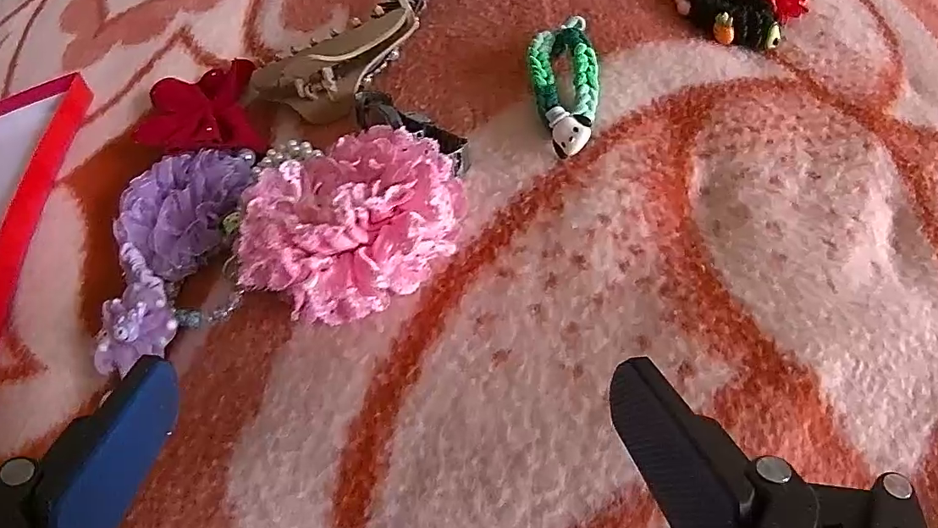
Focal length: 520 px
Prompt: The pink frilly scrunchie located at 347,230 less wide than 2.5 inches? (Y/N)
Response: N

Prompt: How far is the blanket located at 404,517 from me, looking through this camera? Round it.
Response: 6 inches

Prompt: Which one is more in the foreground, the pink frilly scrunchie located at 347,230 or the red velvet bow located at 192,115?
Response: the pink frilly scrunchie

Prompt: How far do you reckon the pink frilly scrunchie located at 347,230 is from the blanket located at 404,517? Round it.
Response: 4 inches

